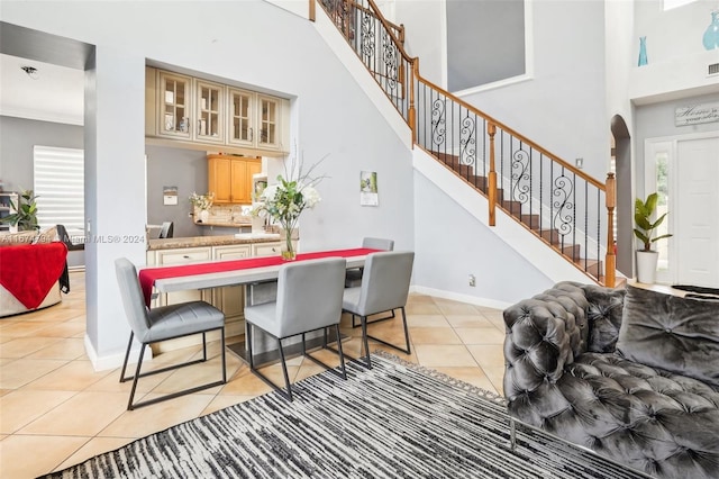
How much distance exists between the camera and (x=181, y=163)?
772 centimetres

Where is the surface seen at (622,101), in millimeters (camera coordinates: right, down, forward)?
(3930, -2053, 5492)

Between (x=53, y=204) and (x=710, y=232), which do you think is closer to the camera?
(x=710, y=232)

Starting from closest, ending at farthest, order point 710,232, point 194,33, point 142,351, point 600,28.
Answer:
point 142,351, point 194,33, point 600,28, point 710,232

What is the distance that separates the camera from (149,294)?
2439mm

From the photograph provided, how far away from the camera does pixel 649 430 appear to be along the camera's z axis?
1.42 metres

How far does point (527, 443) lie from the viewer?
1882mm

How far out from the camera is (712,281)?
18.7ft

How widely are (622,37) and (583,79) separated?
4.88ft

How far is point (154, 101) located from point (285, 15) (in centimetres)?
171

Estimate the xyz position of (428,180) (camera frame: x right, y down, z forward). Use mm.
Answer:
(974, -831, 5188)

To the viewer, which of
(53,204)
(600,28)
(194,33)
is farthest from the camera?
(53,204)

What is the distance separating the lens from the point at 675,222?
19.5 feet

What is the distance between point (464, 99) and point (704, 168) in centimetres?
382

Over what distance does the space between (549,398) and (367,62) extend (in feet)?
16.9

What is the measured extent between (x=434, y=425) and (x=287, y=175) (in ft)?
10.1

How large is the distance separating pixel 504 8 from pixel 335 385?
19.7 feet

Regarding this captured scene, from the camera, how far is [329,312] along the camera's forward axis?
2.53 m

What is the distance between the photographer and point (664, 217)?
5941mm

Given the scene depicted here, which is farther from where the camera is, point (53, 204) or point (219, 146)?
point (53, 204)

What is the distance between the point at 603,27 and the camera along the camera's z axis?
4637 millimetres

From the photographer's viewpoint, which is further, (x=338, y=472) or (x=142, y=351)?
(x=142, y=351)

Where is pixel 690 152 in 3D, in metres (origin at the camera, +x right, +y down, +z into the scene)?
(5.21, -1.37, 5.80)
